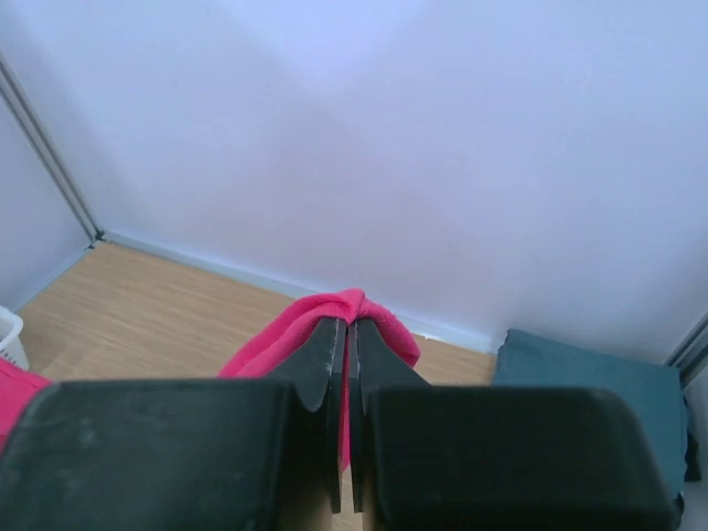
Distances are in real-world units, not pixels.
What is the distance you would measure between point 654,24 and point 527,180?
0.195 metres

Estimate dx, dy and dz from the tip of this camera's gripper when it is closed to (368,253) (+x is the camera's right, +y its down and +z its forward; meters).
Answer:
(0.025, -0.037, 0.584)

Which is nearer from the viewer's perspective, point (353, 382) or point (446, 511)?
point (446, 511)

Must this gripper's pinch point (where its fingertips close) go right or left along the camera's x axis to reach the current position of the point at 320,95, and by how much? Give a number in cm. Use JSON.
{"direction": "left", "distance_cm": 4.4}

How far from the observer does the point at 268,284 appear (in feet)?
2.858

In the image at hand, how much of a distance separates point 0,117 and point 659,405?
1.169 m

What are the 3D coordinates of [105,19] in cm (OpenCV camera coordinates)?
(-36.3, -35.7, 62.3)

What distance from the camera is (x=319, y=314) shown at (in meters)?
0.133

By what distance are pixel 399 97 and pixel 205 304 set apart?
543mm

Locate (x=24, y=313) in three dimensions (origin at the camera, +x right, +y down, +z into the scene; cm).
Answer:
(-64.9, 9.5, 84.1)

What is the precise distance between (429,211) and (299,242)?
0.864ft

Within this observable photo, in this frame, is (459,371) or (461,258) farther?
(459,371)

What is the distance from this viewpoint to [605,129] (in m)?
0.465

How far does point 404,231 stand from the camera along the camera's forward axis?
0.672 meters

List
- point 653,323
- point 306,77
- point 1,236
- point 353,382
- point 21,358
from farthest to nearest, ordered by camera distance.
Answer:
point 1,236
point 21,358
point 653,323
point 306,77
point 353,382

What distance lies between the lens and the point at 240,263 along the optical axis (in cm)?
90.1

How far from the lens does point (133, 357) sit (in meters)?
0.759

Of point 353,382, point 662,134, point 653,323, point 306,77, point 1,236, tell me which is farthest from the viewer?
point 1,236

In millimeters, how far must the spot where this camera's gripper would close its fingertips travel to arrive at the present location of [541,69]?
423

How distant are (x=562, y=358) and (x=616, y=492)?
666 mm

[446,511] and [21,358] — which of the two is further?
[21,358]

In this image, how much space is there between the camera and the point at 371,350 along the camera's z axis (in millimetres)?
101

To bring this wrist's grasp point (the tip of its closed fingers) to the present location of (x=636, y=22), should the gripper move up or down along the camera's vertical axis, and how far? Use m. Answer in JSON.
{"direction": "up", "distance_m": 0.242}

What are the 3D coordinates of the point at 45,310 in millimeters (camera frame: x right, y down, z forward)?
(-612, 89, 846)

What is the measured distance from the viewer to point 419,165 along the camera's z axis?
58.3 centimetres

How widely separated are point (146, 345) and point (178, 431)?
2.749 ft

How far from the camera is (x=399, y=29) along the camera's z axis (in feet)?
1.569
